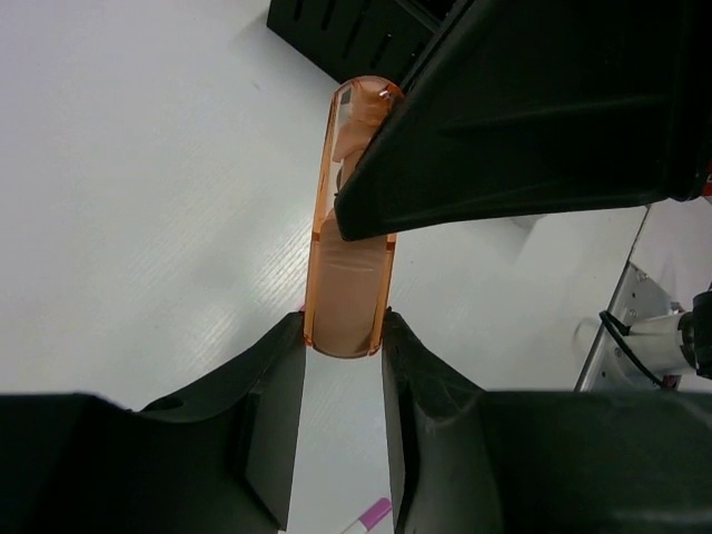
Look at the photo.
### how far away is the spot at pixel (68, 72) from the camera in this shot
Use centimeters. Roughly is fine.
39

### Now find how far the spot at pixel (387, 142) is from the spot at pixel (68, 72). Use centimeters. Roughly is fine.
42

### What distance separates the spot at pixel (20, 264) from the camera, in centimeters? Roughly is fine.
34

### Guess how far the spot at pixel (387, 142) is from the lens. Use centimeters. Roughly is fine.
11

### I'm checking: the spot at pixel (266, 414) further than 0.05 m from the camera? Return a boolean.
true

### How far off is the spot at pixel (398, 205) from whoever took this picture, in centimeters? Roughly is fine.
11

